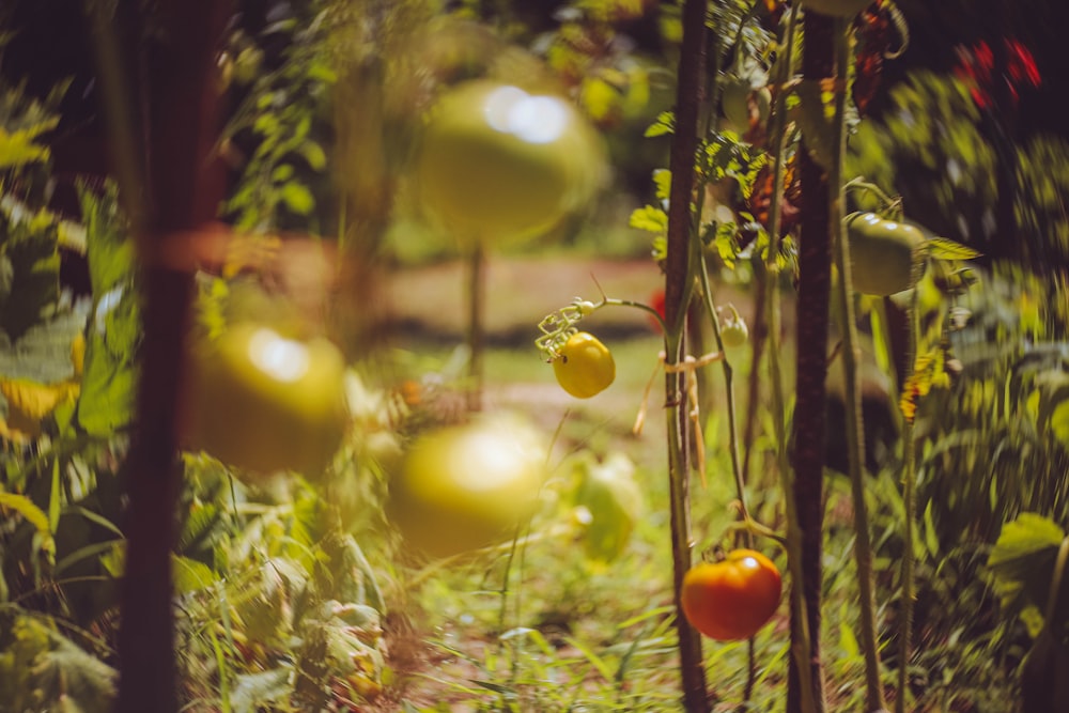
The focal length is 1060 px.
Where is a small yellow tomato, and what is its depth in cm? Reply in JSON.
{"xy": [467, 484], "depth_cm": 45.7}
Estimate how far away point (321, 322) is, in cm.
46.6
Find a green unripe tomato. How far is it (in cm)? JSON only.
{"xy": [506, 161], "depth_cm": 40.6}
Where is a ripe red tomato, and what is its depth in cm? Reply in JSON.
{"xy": [731, 595], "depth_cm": 56.1}
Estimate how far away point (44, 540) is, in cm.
64.8
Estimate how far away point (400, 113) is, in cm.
44.5
